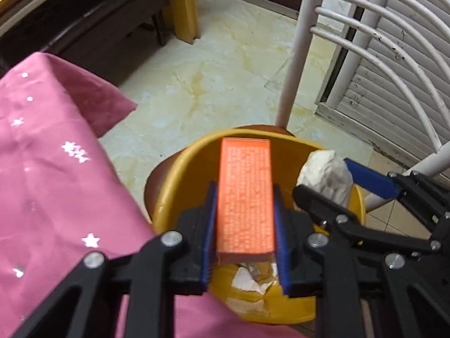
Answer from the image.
### How wide does the hand have to open to take the orange box @ (245, 207) (inches)? Number only.
0.9

